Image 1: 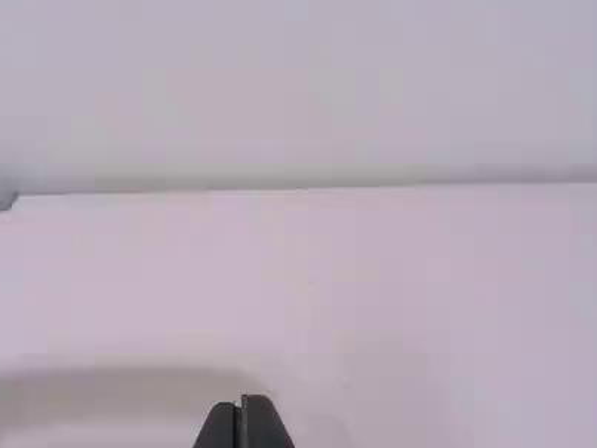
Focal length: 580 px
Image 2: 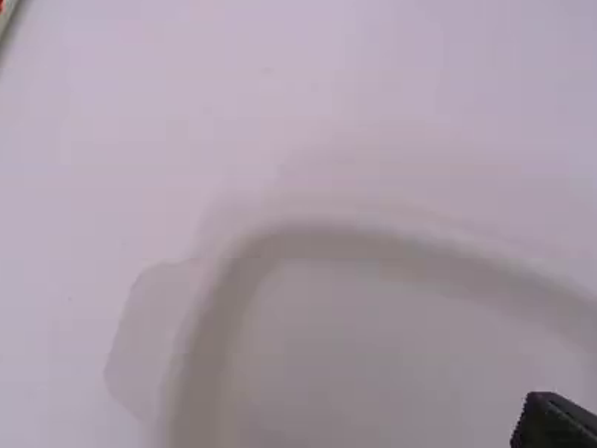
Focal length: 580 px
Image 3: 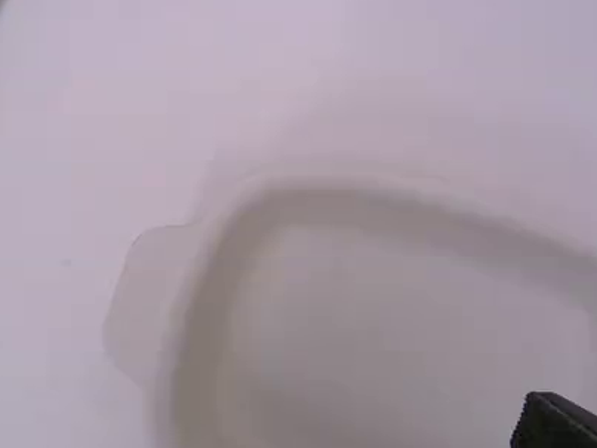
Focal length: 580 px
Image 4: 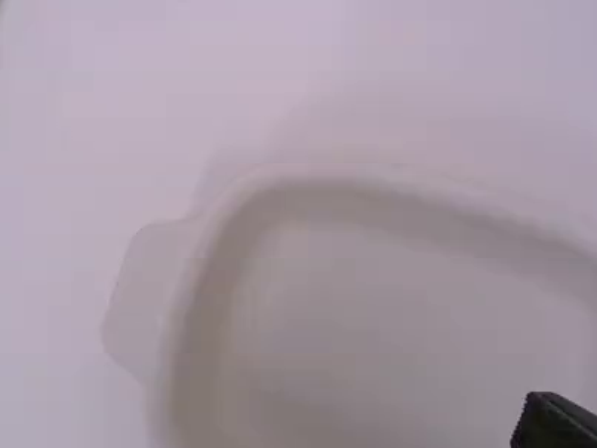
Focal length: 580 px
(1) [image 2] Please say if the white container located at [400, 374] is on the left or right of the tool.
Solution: right
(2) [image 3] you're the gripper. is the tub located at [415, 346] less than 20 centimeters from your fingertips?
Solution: yes
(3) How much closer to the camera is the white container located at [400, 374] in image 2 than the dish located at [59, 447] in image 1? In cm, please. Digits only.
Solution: 6.6
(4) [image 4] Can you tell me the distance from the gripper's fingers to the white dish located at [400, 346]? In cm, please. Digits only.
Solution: 17.0
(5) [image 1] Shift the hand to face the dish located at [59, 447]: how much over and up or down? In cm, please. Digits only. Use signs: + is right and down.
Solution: [-10.0, 18.0]
